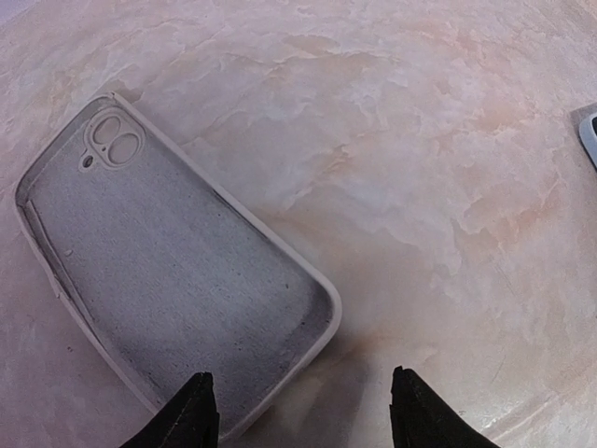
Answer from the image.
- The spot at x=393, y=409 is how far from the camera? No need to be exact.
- Approximately 9 cm
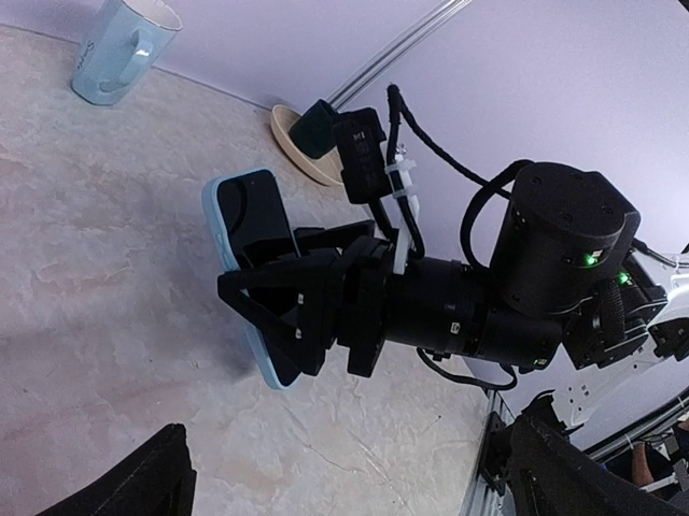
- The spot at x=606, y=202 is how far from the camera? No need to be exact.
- Approximately 15 cm
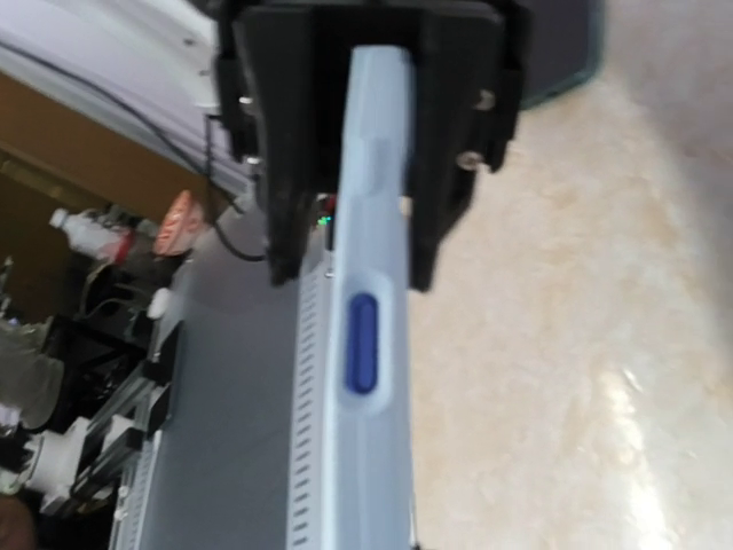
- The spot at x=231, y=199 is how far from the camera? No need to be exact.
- Approximately 86 cm
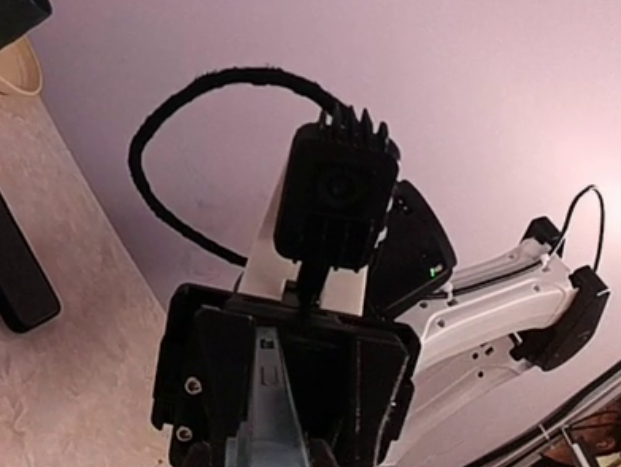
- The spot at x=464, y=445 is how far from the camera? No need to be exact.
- Approximately 82 cm
